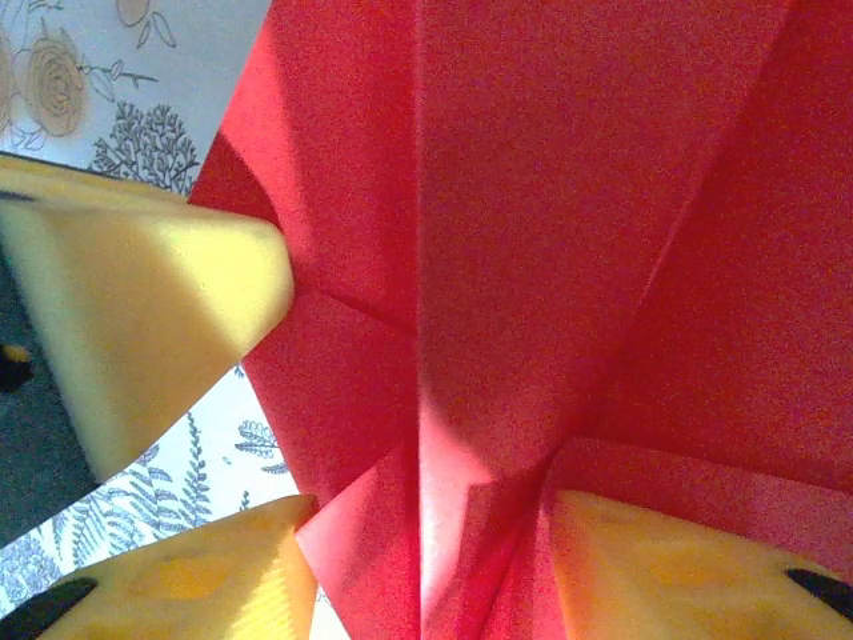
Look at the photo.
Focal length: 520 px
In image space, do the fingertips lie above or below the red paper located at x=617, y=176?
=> below
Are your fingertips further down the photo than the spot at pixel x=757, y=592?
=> no
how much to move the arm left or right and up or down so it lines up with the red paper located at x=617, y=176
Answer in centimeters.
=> right: 2.6cm, up: 5.9cm
